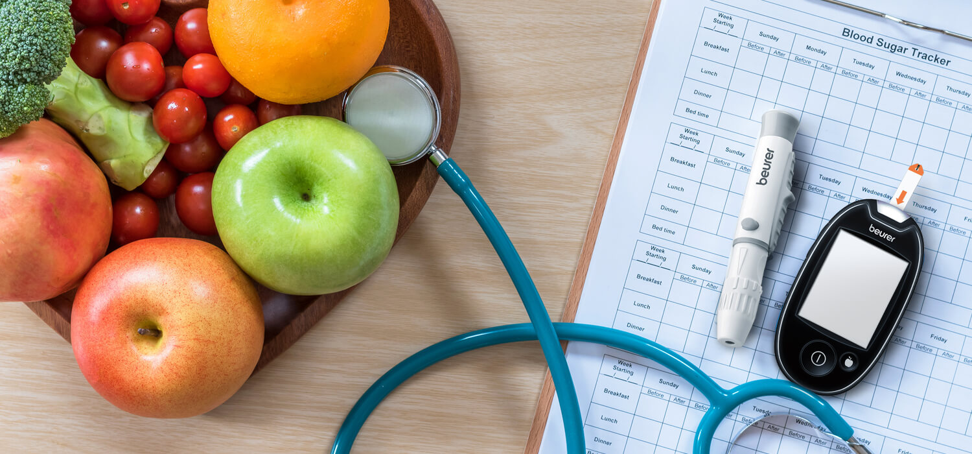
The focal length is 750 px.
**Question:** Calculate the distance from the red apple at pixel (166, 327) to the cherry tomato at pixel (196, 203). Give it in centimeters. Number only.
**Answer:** 6.3

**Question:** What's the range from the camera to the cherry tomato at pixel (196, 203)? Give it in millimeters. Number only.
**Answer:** 347

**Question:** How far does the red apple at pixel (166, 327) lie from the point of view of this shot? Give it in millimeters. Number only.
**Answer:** 312

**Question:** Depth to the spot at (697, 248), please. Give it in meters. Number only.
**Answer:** 0.381

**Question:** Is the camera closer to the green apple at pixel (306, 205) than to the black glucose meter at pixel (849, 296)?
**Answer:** Yes.

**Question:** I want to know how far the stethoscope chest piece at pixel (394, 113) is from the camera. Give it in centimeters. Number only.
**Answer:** 36.3

